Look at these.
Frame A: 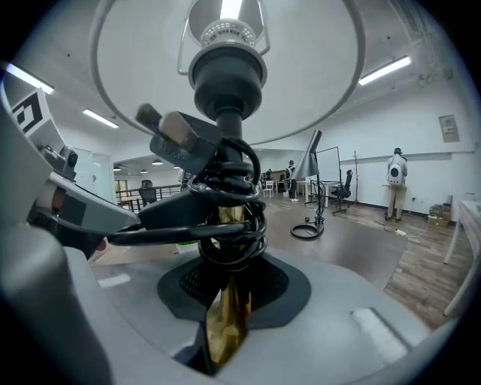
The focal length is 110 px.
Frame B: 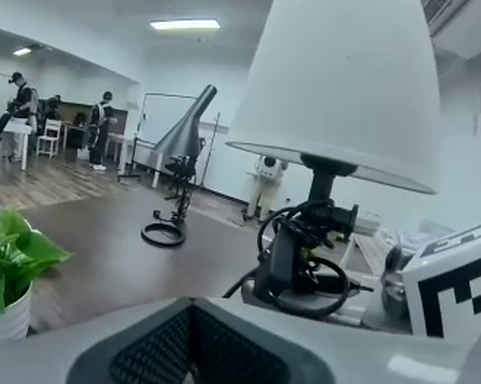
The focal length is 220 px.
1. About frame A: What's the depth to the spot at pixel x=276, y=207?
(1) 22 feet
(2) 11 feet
2
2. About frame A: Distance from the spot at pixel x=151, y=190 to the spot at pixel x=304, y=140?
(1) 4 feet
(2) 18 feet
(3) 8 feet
2
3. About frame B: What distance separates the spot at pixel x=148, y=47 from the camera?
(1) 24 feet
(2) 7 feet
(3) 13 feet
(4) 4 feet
3
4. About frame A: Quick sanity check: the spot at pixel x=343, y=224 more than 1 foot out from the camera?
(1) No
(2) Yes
2
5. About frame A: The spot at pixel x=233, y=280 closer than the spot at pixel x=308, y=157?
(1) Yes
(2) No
1
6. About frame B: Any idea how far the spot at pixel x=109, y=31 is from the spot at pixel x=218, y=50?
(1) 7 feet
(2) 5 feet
1
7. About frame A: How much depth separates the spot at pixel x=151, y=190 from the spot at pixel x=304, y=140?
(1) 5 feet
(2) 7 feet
1
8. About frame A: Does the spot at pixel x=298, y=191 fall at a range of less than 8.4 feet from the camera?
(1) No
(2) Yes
1
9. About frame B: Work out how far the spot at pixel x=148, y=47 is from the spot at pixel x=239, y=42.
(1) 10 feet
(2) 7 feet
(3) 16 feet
2
